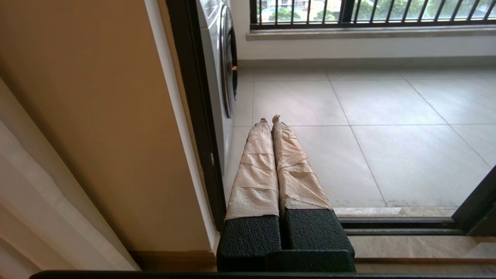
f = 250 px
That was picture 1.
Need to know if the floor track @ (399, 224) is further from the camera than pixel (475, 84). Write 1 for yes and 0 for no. 0
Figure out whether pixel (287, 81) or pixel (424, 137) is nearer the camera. Pixel (424, 137).
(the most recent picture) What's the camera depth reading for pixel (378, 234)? 1.02 meters.
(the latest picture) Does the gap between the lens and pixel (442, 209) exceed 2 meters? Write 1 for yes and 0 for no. 0
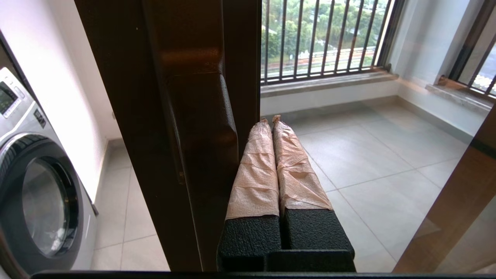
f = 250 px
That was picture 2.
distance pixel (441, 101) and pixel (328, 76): 0.97 meters.
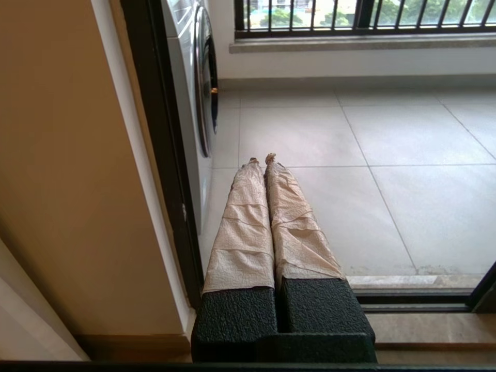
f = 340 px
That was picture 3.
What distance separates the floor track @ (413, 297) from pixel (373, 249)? 0.28 meters.
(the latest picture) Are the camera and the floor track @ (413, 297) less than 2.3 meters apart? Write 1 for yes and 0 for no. 1
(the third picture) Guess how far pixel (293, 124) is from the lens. 2.02 meters.
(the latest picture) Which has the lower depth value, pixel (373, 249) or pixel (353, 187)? Pixel (373, 249).
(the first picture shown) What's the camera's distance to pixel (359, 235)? 1.02 meters.
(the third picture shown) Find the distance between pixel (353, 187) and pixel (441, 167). 0.47 meters.
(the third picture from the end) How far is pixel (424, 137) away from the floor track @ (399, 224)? 0.79 meters.
